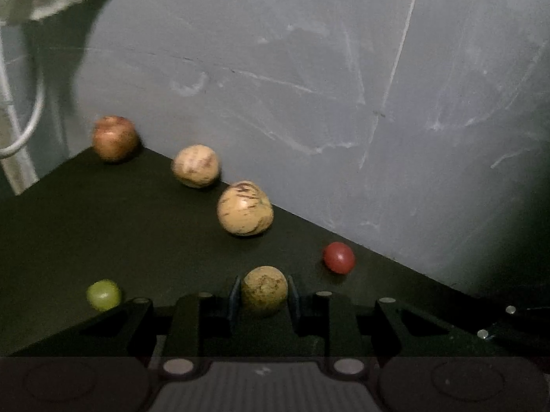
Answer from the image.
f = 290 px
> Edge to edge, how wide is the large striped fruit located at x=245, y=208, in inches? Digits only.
2.1
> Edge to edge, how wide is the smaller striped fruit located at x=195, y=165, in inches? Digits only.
2.0
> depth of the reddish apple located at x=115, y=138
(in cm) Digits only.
32.3
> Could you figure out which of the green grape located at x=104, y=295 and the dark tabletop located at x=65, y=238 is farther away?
dark tabletop
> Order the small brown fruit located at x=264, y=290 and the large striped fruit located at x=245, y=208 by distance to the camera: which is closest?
small brown fruit
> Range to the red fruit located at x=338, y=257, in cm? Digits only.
26.3
